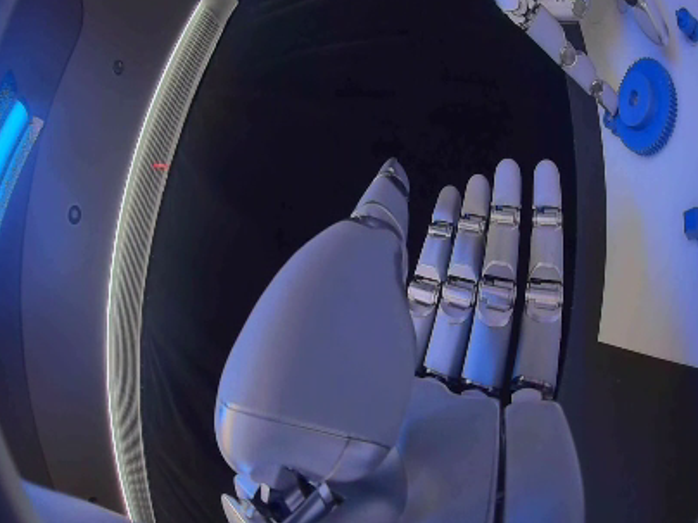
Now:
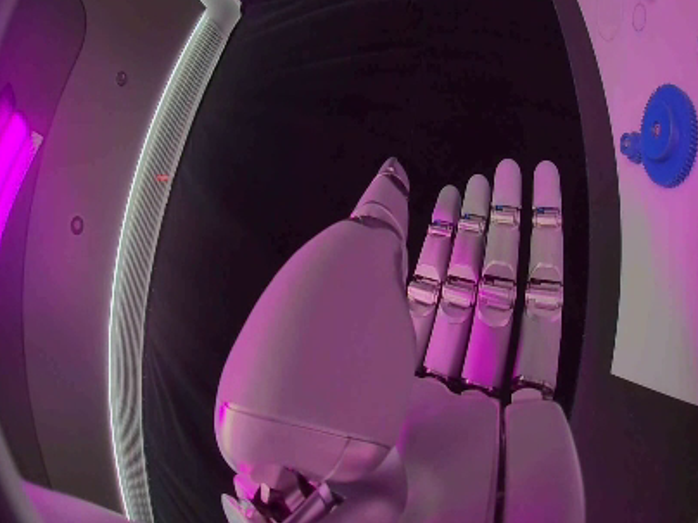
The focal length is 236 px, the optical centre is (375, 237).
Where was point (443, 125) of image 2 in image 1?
[438, 113]
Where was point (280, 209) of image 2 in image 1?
[277, 195]
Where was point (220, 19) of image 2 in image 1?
[216, 7]
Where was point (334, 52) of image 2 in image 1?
[331, 40]
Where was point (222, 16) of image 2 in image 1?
[218, 3]
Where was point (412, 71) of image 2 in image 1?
[408, 60]
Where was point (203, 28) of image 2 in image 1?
[199, 16]
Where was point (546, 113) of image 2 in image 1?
[541, 103]
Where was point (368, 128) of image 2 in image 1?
[365, 115]
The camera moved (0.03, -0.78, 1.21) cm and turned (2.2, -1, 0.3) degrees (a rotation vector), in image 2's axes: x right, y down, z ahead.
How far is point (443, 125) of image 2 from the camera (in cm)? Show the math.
Match in image 1: (438, 113)
Lens distortion: too large to triangulate
Depth by eye ≈ 57.7 cm
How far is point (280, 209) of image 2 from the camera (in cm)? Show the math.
Match in image 1: (277, 195)
Lens distortion: small
Without the rotation = (277, 195) rotated by (-2.2, 1, -0.3) degrees = (282, 205)
Shift in y = 205 - 209 = -4 px, too small to triangulate
Depth by eye ≈ 71.6 cm
